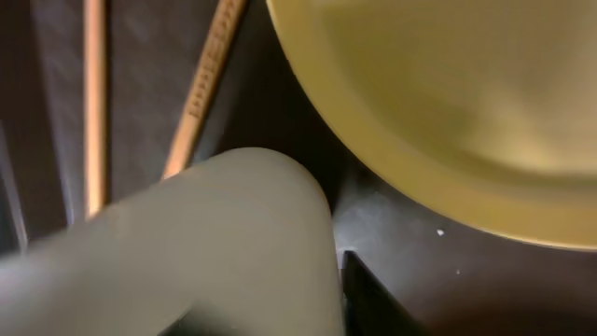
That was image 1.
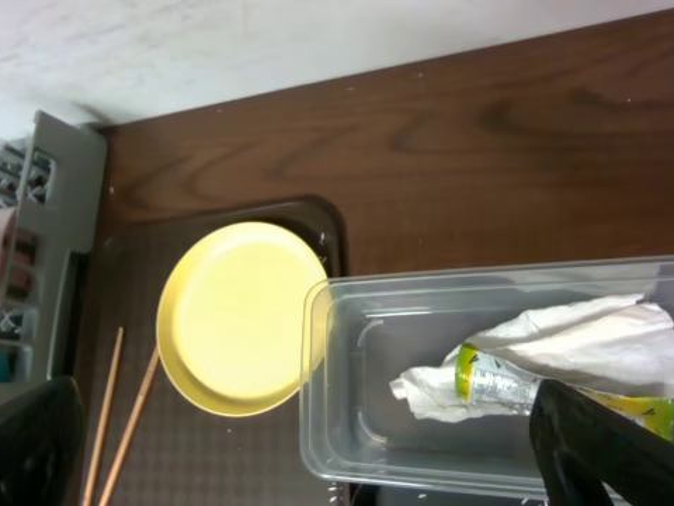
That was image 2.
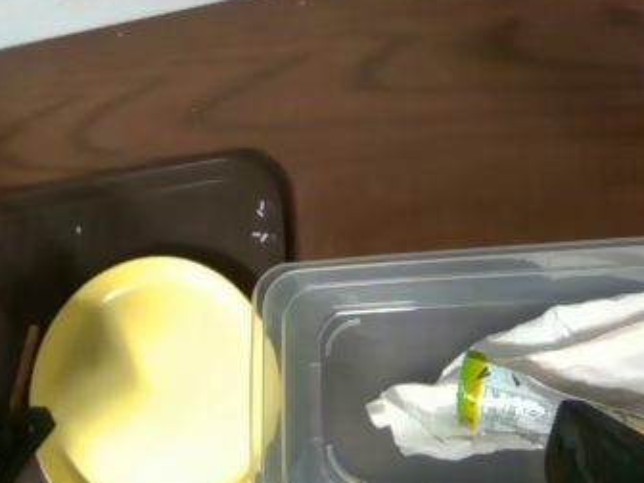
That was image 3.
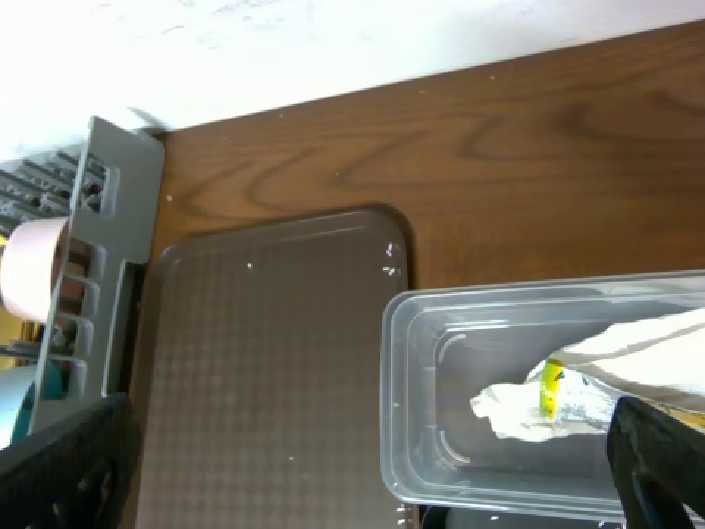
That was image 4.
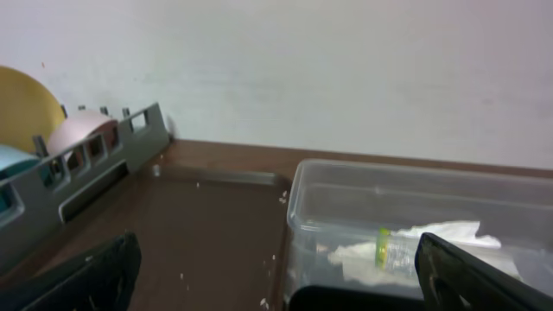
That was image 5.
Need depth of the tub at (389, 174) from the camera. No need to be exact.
The range from the camera to the tub at (389, 174) is 34cm.
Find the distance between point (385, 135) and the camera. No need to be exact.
Looking through the camera, point (385, 135) is about 59cm away.
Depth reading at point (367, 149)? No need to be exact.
The camera sees point (367, 149) at a depth of 60cm.
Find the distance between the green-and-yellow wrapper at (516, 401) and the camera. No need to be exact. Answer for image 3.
From where the picture was taken, the green-and-yellow wrapper at (516, 401) is about 35cm away.
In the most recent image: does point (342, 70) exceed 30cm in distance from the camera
Yes
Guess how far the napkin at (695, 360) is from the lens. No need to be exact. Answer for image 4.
The picture puts the napkin at (695, 360) at a depth of 31cm.
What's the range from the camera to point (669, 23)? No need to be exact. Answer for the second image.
The depth at point (669, 23) is 42cm.
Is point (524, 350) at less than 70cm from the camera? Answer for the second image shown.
Yes
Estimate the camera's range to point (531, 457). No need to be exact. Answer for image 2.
Point (531, 457) appears at a camera distance of 35cm.
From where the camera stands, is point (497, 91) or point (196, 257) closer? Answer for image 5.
Between point (497, 91) and point (196, 257), the one that comes first in depth is point (196, 257).
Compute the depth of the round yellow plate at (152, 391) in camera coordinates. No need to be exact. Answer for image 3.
By my estimate, the round yellow plate at (152, 391) is 42cm from the camera.
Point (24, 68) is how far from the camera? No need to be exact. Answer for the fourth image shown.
Point (24, 68) has a depth from the camera of 51cm.
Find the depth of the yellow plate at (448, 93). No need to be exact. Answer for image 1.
By my estimate, the yellow plate at (448, 93) is 10cm from the camera.
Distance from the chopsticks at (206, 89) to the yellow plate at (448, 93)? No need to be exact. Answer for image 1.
The vector from the yellow plate at (448, 93) to the chopsticks at (206, 89) has a length of 9cm.
